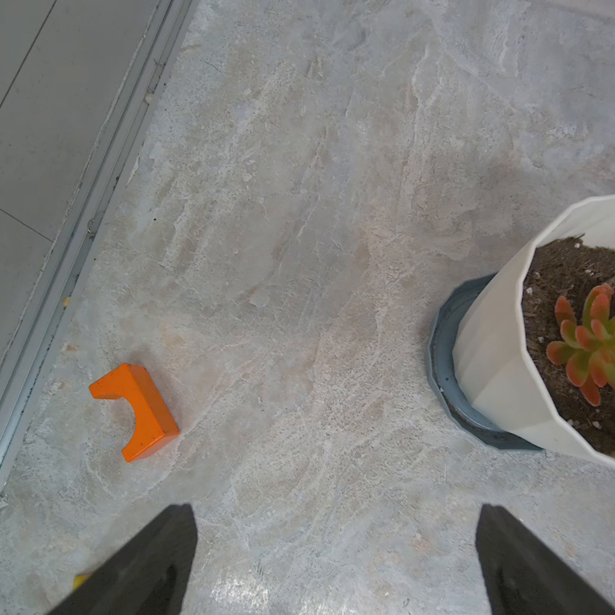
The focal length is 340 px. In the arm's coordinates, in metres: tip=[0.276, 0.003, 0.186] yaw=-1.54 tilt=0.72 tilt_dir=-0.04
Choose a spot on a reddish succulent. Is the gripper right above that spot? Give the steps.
Reddish succulent: pixel (608, 349)
Going straight down, the gripper lands at: (322, 452)
Offset right in the image ≈ 0.160 m
Offset up in the image ≈ 0.059 m
Image right, in the arm's axes = (cos(yaw), sin(yaw)) = (cos(-1.54), sin(-1.54)) = (0.031, -1.000)
Image up, in the arm's axes = (-sin(yaw), cos(yaw)) = (1.000, 0.031)
Move = offset right × image right + offset up × image up = 0.160 × (0.031, -1.000) + 0.059 × (1.000, 0.031) = (0.064, -0.158) m
Target = tip + move = (0.276, 0.003) + (0.064, -0.158) = (0.340, -0.155) m
Distance to move = √(0.064² + (-0.158)²) = 0.170 m
Lined up (within 0.02 m)? 0.170 ≥ 0.02, so no
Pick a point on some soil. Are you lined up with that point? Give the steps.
Soil: pixel (571, 265)
Going straight down, the gripper lands at: (322, 452)
Offset right in the image ≈ 0.157 m
Offset up in the image ≈ 0.112 m
Image right, in the arm's axes = (cos(yaw), sin(yaw)) = (cos(-1.54), sin(-1.54)) = (0.031, -1.000)
Image up, in the arm's axes = (-sin(yaw), cos(yaw)) = (1.000, 0.031)
Move = offset right × image right + offset up × image up = 0.157 × (0.031, -1.000) + 0.112 × (1.000, 0.031) = (0.117, -0.154) m
Target = tip + move = (0.276, 0.003) + (0.117, -0.154) = (0.393, -0.151) m
Distance to move = √(0.117² + (-0.154)²) = 0.193 m
Lined up (within 0.02 m)? 0.193 ≥ 0.02, so no
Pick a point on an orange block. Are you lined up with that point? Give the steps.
Orange block: pixel (126, 383)
Going straight down, the gripper lands at: (322, 452)
Offset right in the image ≈ -0.143 m
Offset up in the image ≈ 0.048 m
Image right, in the arm's axes = (cos(yaw), sin(yaw)) = (cos(-1.54), sin(-1.54)) = (0.031, -1.000)
Image up, in the arm's axes = (-sin(yaw), cos(yaw)) = (1.000, 0.031)
Move = offset right × image right + offset up × image up = -0.143 × (0.031, -1.000) + 0.048 × (1.000, 0.031) = (0.044, 0.144) m
Target = tip + move = (0.276, 0.003) + (0.044, 0.144) = (0.320, 0.147) m
Distance to move = √(0.044² + 0.144²) = 0.151 m
Lined up (within 0.02 m)? 0.151 ≥ 0.02, so no
